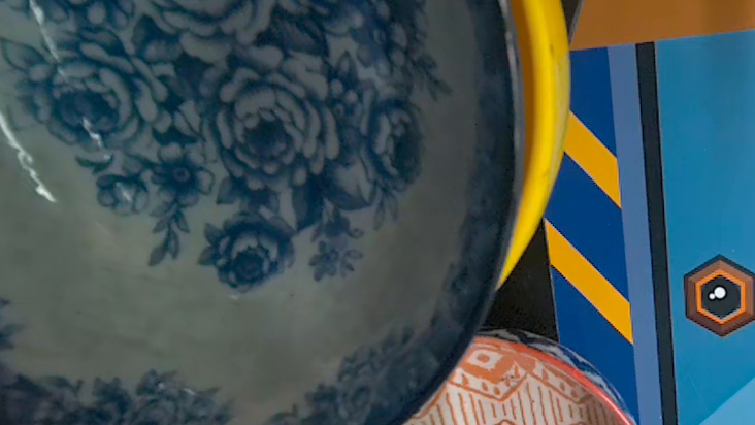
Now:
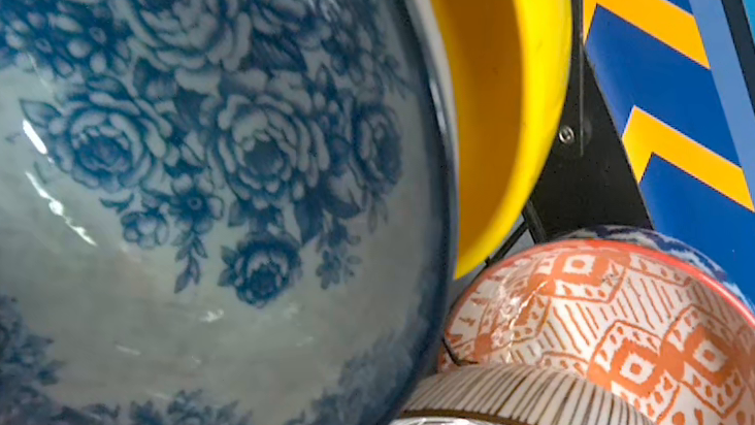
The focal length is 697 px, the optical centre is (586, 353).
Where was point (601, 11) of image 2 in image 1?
hidden
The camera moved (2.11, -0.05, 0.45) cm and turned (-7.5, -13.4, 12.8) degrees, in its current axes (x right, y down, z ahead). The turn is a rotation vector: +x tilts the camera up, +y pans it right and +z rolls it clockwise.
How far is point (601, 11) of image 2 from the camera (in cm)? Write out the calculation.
In image 1: hidden, so can't triangulate
Estimated depth ≈ 38.0 cm
